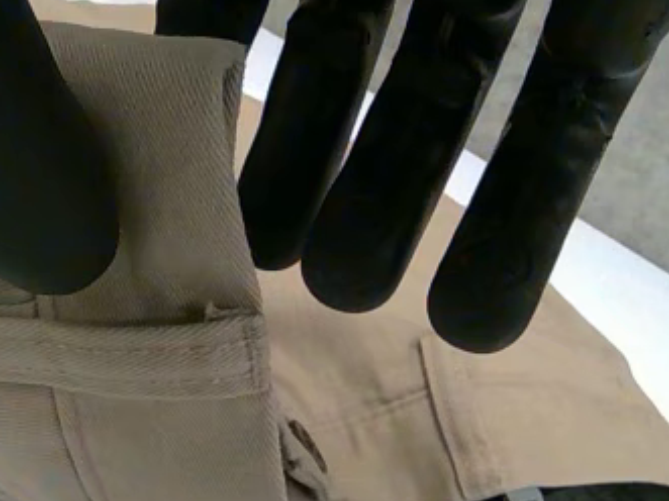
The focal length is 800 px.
### Work out how far the spot at pixel (599, 223) is from the spot at pixel (583, 245).
Options: 111 millimeters | 37 millimeters | 64 millimeters | 21 millimeters
64 millimeters

### Figure out the depth difference between the spot at pixel (498, 132) and the closer spot at pixel (306, 83)
Options: 296 millimeters | 557 millimeters | 158 millimeters | 1045 millimeters
557 millimeters

### Which lies at the greater depth: the spot at pixel (619, 257) or the spot at pixel (587, 291)?
Options: the spot at pixel (587, 291) | the spot at pixel (619, 257)
the spot at pixel (619, 257)

### I want to know how far the spot at pixel (583, 245) is from the camera.
Options: 1898 millimeters | 1092 millimeters | 3299 millimeters | 628 millimeters
628 millimeters

